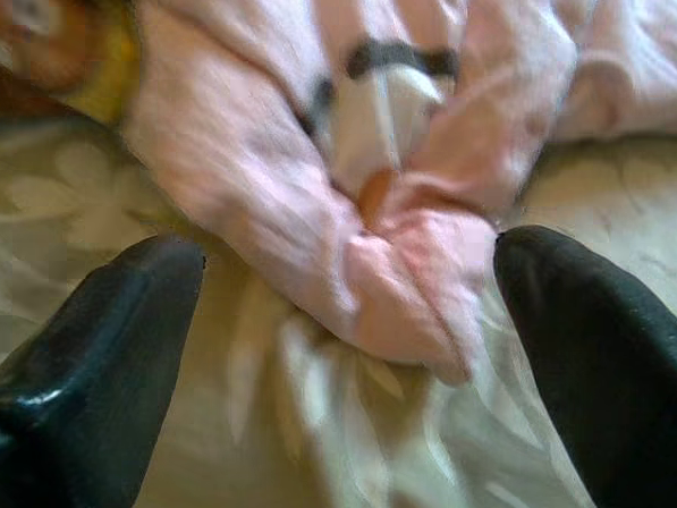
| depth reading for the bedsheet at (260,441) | 143 millimetres. |
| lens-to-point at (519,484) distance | 147 millimetres. |
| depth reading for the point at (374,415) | 147 millimetres. |
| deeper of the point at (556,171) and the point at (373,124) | The point at (556,171). |
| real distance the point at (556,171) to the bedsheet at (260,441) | 155 millimetres. |
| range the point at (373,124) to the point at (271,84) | 35 millimetres. |
